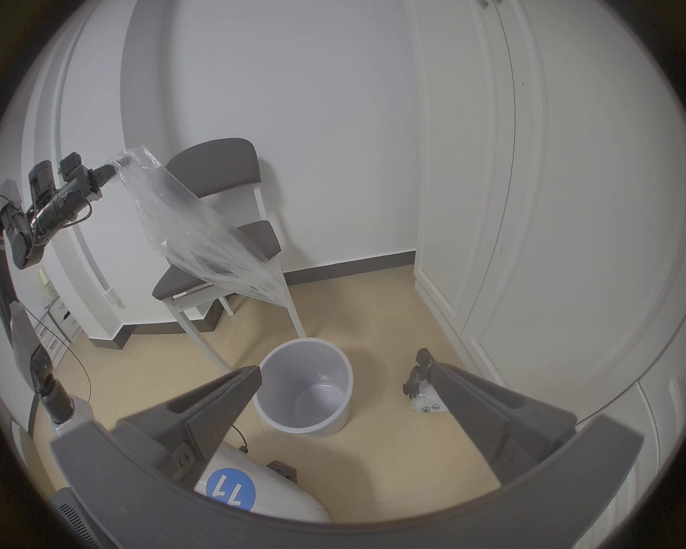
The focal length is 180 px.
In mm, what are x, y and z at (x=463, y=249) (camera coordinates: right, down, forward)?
(349, -77, 479)

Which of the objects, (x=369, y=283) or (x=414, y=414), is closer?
(x=414, y=414)

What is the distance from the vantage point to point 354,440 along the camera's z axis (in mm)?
418

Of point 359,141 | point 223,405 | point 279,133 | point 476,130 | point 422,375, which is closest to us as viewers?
point 223,405

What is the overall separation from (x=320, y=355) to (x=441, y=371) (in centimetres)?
44.4

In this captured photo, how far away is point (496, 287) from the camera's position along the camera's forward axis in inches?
14.53

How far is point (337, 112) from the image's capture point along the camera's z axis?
2.023 ft

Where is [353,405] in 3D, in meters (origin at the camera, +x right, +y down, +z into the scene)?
(0.032, 0.403, 0.506)

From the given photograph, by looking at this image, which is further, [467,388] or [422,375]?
[422,375]

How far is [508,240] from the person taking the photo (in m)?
0.312

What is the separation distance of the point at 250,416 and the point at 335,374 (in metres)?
0.341

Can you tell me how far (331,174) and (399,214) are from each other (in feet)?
1.329

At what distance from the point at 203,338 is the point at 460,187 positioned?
2.984 feet

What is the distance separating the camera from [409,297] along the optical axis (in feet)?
2.878

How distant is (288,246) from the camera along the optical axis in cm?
93.5

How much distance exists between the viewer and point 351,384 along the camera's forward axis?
13.79 inches

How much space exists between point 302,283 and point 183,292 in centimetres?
69.3

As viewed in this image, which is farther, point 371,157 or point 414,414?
point 371,157

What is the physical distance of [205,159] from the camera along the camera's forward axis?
0.519 metres

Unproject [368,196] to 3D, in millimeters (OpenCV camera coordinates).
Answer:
(120, -382, 849)

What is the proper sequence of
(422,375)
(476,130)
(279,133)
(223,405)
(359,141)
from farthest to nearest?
(359,141) → (279,133) → (422,375) → (476,130) → (223,405)

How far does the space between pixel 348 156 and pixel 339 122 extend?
154 millimetres

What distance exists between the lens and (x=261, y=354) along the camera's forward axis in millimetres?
689
